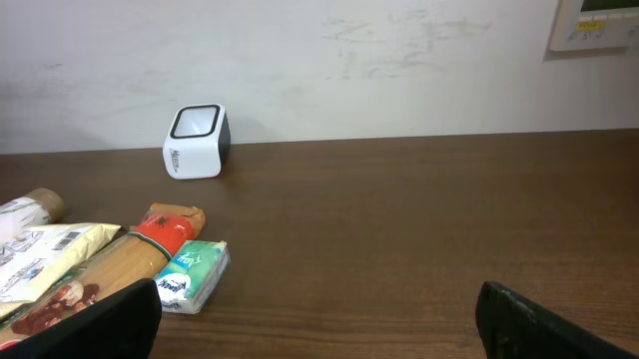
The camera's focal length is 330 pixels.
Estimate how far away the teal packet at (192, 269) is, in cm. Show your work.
Real span: about 7.5 cm
Endpoints: (166, 311), (210, 242)
Span in the image = sqrt((210 - 166)^2 + (311 - 242)^2) = 82 px
Distance = focal length * real span / span in the image = 330 * 7.5 / 82 = 30.2 cm
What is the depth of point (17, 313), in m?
0.274
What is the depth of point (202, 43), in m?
0.562
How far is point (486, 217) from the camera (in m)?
0.391
